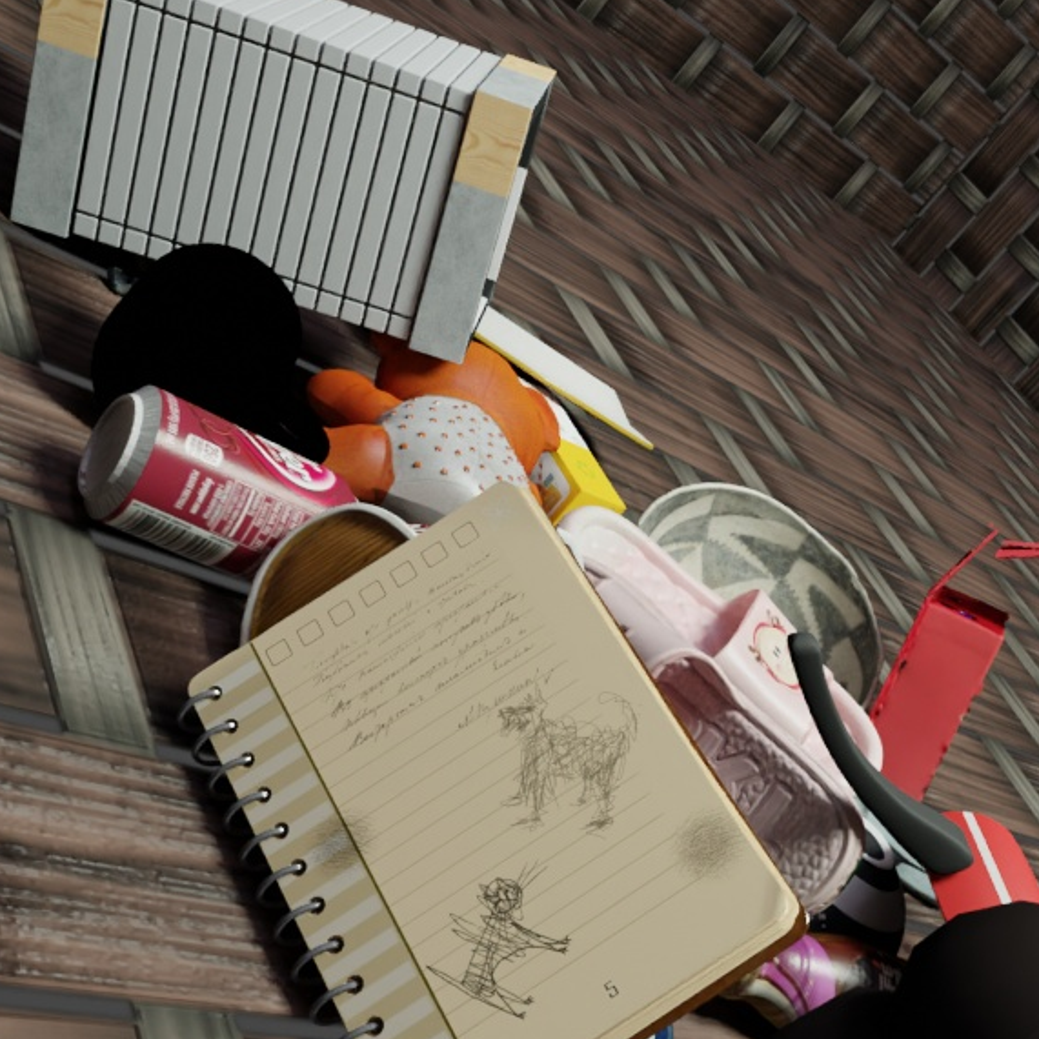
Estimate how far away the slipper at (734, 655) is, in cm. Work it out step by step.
Edge pixels: (558, 534), (882, 751)
True span across the line of sight: about 21.2 cm
Span in pixels = sqrt((882 - 558)^2 + (751 - 534)^2) = 390 px
Focal length: about 1670 px
Depth = focal length * true span / span in pixels = 1670 * 21.2 / 390 = 90.8 cm
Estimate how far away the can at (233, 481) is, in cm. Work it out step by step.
Edge pixels: (116, 398), (345, 504)
True span across the line of sight: about 11.4 cm
Span in pixels = sqrt((345 - 116)^2 + (504 - 398)^2) = 252 px
Depth = focal length * true span / span in pixels = 1670 * 11.4 / 252 = 75.5 cm
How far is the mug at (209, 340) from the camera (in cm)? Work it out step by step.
Edge pixels: (90, 376), (308, 377)
True span across the line of sight: about 10.7 cm
Span in pixels = sqrt((308 - 90)^2 + (377 - 376)^2) = 218 px
Depth = focal length * true span / span in pixels = 1670 * 10.7 / 218 = 82.0 cm
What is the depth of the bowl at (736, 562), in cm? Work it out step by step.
Edge pixels: (653, 500), (882, 674)
True span across the line of sight: about 17.6 cm
Span in pixels = sqrt((882 - 653)^2 + (674 - 500)^2) = 288 px
Depth = focal length * true span / span in pixels = 1670 * 17.6 / 288 = 102.1 cm
